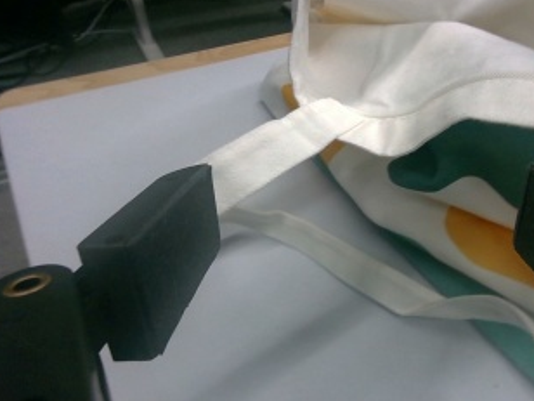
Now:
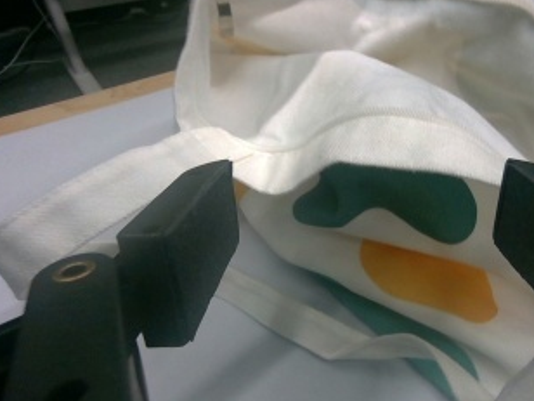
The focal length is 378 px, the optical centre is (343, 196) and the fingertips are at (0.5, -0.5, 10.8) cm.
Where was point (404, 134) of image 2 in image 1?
out of view
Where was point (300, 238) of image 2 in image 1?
[390, 200]
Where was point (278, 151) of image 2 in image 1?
[388, 117]
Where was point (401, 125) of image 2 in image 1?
[530, 86]
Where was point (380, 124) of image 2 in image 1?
[507, 85]
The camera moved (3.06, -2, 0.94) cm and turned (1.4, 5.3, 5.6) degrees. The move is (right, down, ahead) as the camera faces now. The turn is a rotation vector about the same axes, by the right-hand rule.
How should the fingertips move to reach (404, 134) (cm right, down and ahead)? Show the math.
Same point in image 1: out of view, so can't triangulate
Depth by eye ≈ 13.5 cm
Right of the camera = (x - centre x) * depth / focal length = (404 - 343) * 13.5 / 378 = 2.2 cm
Down from the camera = (y - centre y) * depth / focal length = (134 - 196) * 13.5 / 378 = -2.2 cm
Offset = (right, down, depth) - fingertips = (2.2, -2.2, 13.5) - (0.5, -0.5, 10.8) = (1.7, -1.7, 2.7) cm
Between the fingers? no
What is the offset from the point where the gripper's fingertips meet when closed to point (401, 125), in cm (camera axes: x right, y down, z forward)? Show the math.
Same point in image 1: (530, 86)
Lens distortion: small
Corrected for the turn = (530, 86) rotated by (-1.4, -5.3, -5.6) degrees = (477, 85)
Parallax in x = 477 - 401 = 76 px
Pixels from centre = 477 - 343 = 134 px
Depth = (focal length * move right - pixels from centre * move ahead) / parallax = (378 * 3.06 - 134 * 0.94) / 76 = (1156.68 - 125.96) / 76 = 1030.72 / 76 = 13.6 cm
Right of the camera = (x - centre x) * depth / focal length = (401 - 343) * 13.6 / 378 = 2.1 cm
Down from the camera = (y - centre y) * depth / focal length = (125 - 196) * 13.6 / 378 = -2.6 cm
Offset = (right, down, depth) - fingertips = (2.1, -2.6, 13.6) - (0.5, -0.5, 10.8) = (1.6, -2.1, 2.8) cm
Between the fingers? no
